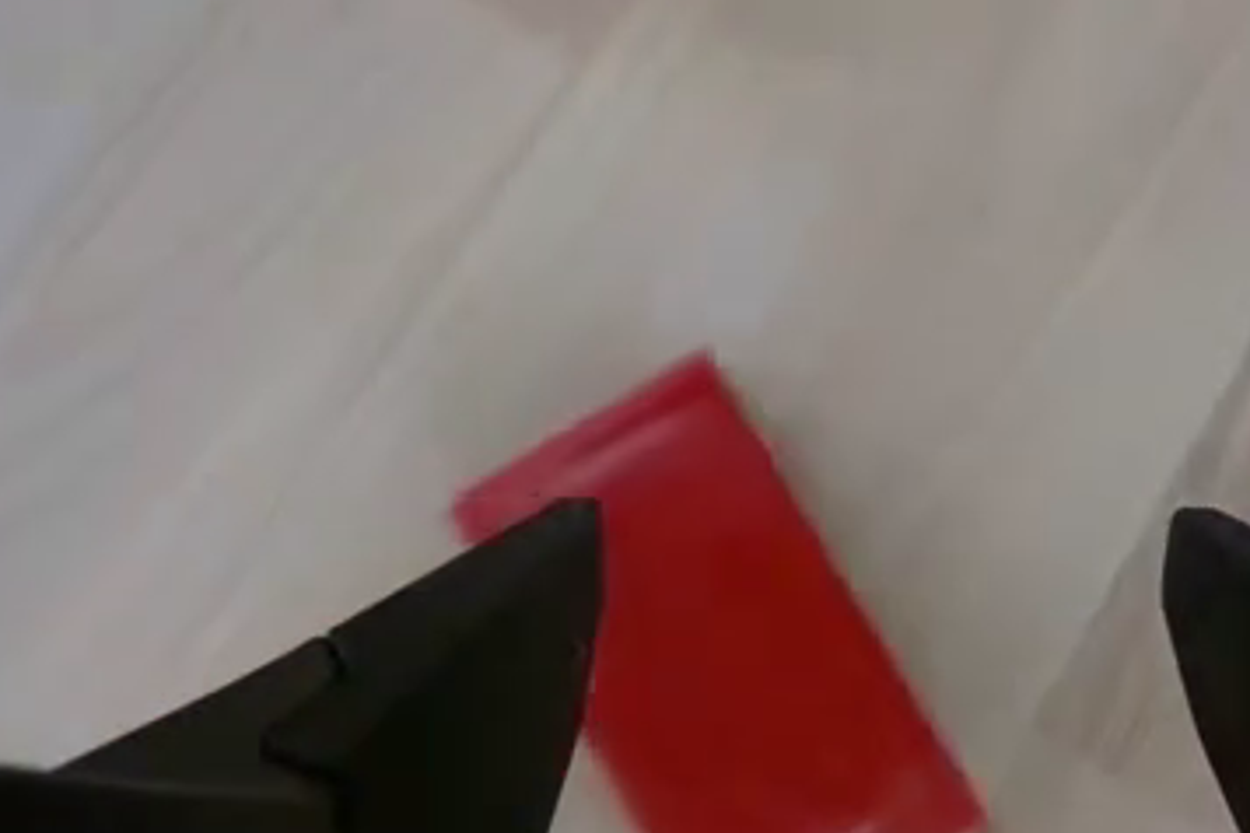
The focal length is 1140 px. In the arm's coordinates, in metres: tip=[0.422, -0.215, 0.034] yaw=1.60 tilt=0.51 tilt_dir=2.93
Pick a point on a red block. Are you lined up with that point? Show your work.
Red block: at (789, 782)
Where the gripper would land: (837, 547)
Error right in the image ≈ -0.006 m
Error up in the image ≈ -0.026 m
Image right, in the arm's axes = (cos(yaw), sin(yaw)) = (cos(1.60), sin(1.60)) = (-0.029, 1.000)
Image up, in the arm's axes = (-sin(yaw), cos(yaw)) = (-1.000, -0.029)
Move = error right × image right + error up × image up = -0.006 × (-0.029, 1.000) + (-0.026) × (-1.000, -0.029) = (0.026, -0.005) m
Target = tip + move = (0.422, -0.215) + (0.026, -0.005) = (0.448, -0.220) m
Length of the move = √(0.026² + (-0.005)²) = 0.026 m
Lined up (within 0.02 m)? 0.026 ≥ 0.02, so no
